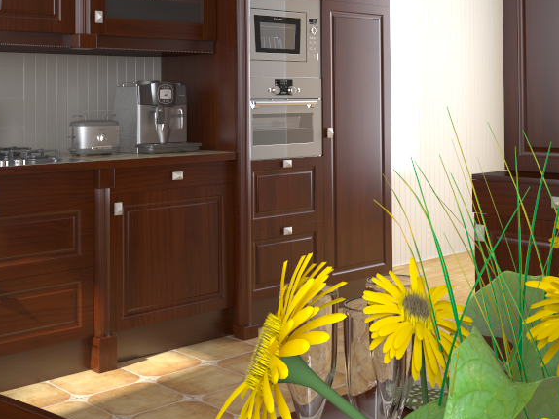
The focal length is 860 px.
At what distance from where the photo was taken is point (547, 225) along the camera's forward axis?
256cm

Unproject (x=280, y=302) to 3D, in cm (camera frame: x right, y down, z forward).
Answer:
(0, 4, 35)

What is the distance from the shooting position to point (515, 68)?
2769mm

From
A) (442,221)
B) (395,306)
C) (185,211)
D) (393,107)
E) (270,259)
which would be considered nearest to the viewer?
(395,306)

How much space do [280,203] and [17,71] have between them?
4.31 ft

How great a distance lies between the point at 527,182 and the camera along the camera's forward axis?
8.48ft

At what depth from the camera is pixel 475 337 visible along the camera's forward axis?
32 cm

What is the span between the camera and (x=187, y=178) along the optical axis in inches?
145

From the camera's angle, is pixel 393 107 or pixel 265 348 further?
pixel 393 107

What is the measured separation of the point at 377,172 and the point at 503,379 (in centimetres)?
419

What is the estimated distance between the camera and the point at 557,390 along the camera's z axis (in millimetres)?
316

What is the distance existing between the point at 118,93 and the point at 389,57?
146 centimetres

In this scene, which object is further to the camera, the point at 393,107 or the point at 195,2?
the point at 393,107

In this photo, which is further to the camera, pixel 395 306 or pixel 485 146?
pixel 485 146

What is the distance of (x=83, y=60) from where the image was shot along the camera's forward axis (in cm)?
394

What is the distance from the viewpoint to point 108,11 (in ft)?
11.5

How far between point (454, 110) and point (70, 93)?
2.85 m

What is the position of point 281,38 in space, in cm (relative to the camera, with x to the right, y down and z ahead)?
(1, -80, 398)

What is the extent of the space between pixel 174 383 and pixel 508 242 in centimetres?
137

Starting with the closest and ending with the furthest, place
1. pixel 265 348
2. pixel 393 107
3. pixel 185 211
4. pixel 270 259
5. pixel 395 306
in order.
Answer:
pixel 265 348
pixel 395 306
pixel 185 211
pixel 270 259
pixel 393 107

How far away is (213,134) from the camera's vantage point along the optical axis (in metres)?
3.94

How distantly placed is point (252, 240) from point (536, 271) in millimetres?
1616

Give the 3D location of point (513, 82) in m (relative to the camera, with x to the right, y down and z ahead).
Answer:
(0.77, -0.41, 2.78)
